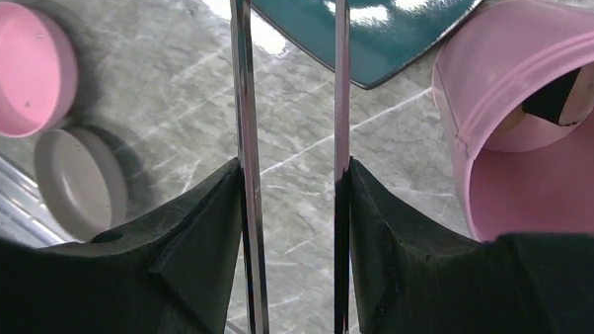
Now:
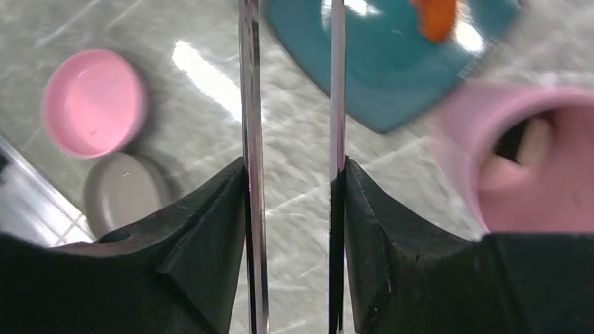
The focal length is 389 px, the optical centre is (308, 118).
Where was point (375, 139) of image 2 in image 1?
[363, 94]
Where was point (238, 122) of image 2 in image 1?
[190, 79]
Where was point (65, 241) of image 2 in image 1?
[37, 218]
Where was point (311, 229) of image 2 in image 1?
[294, 202]
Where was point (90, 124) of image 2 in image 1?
[22, 93]
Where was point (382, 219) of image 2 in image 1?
on the gripper
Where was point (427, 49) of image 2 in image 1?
out of view
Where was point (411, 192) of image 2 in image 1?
[415, 157]
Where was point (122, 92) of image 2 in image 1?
[49, 52]
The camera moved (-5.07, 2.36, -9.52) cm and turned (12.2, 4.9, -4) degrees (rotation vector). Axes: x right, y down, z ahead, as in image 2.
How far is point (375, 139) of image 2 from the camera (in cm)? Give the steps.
Same point in image 1: (363, 94)
Lens distortion: small
With the camera's turn undone = (363, 94) rotated by (-12.2, -4.9, 4) degrees = (328, 180)
Shift in x = 328 − 375 = -47 px
Pixels from centre = 328 − 308 = 20 px
Depth = (focal length × move right − pixels from centre × move ahead) / shift = (389 × (-5.07) − 20 × (-9.52)) / (-47) = (-1972.23 − (-190.4)) / (-47) = -1781.83 / (-47) = 37.9 cm
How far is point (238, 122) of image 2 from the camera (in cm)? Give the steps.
Same point in image 1: (190, 79)
Lens distortion: small
With the camera's turn undone = (190, 79) rotated by (-12.2, -4.9, 4) degrees = (153, 153)
Shift in x = 153 − 238 = -85 px
Pixels from centre = 153 − 308 = -155 px
Depth = (focal length × move right − pixels from centre × move ahead) / shift = (389 × (-5.07) − (-155) × (-9.52)) / (-85) = (-1972.23 − 1475.6) / (-85) = -3447.83 / (-85) = 40.6 cm
